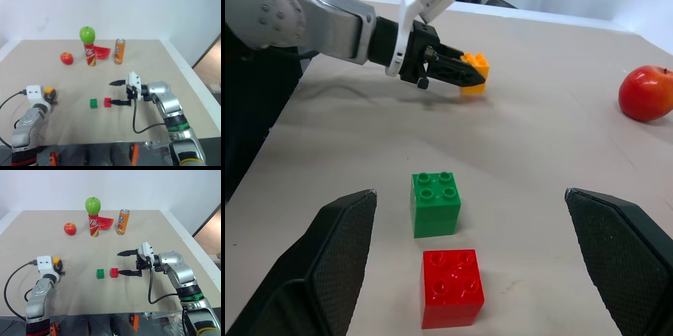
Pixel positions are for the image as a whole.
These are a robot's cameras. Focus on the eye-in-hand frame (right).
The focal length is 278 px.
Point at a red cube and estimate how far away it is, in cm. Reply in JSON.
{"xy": [450, 289], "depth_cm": 15.0}
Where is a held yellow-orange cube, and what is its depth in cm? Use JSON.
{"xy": [482, 67], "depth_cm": 33.9}
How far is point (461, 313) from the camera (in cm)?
15.4
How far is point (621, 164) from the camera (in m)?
0.303
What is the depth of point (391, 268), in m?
0.187
